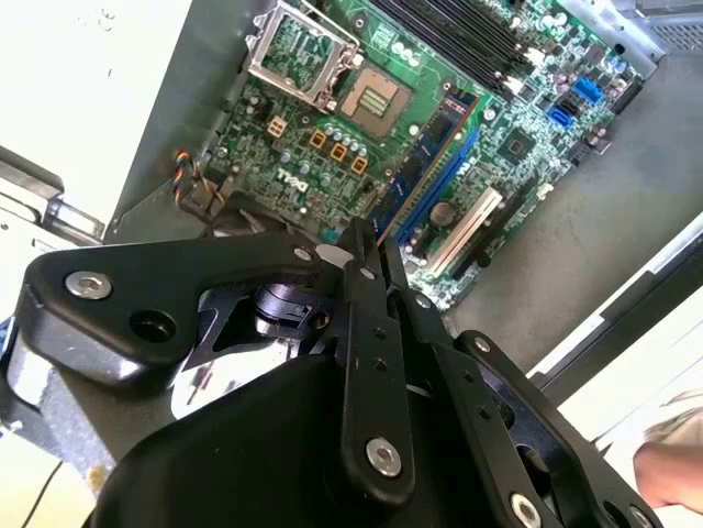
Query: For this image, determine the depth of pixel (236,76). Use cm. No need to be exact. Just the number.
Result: 32
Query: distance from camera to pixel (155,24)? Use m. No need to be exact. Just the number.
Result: 0.17
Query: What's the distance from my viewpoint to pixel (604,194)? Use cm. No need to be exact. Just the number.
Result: 30
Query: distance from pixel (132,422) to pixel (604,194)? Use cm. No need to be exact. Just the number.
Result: 32
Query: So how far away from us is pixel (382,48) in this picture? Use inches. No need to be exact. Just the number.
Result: 12
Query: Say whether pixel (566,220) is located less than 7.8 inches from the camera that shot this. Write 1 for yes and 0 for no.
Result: 0
